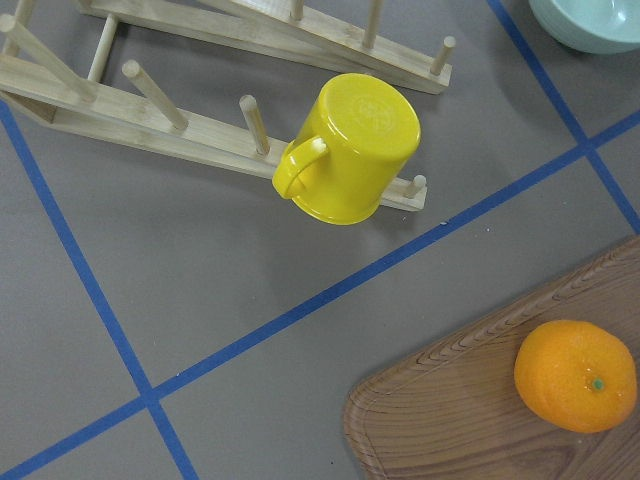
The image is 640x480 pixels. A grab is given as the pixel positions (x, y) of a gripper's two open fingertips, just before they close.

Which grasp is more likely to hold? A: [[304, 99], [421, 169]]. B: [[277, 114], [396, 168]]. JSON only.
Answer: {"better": "A", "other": "finger_hits_object"}

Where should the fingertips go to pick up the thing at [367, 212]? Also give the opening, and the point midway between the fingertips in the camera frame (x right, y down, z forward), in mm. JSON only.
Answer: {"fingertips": [[299, 100], [409, 187]], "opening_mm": 88, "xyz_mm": [21, -61, 289]}

